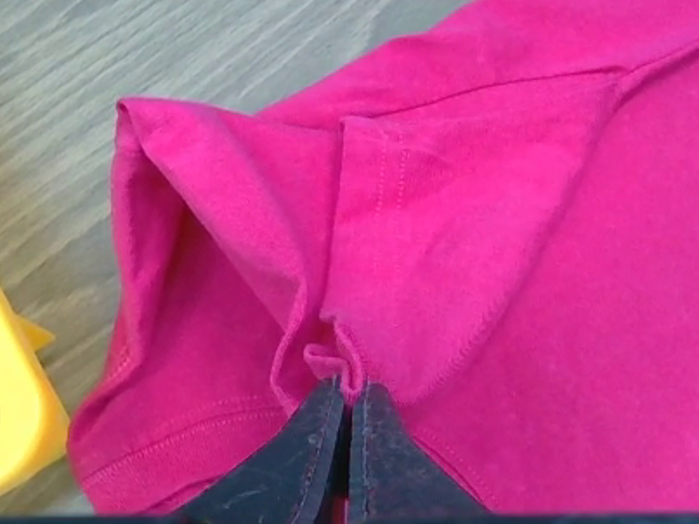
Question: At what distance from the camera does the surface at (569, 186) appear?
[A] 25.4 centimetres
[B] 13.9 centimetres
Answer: A

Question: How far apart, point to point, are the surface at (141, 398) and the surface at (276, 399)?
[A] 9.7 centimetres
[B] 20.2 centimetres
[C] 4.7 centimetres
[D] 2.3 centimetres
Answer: C

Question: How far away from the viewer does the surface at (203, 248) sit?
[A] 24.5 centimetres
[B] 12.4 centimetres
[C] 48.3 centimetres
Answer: A

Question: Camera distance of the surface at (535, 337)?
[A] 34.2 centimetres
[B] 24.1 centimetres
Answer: B

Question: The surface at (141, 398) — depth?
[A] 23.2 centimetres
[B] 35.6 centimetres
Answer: A

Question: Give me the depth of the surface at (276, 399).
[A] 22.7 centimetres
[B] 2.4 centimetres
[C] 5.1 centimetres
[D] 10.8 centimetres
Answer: A

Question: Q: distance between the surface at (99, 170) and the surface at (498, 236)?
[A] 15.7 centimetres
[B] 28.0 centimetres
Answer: A

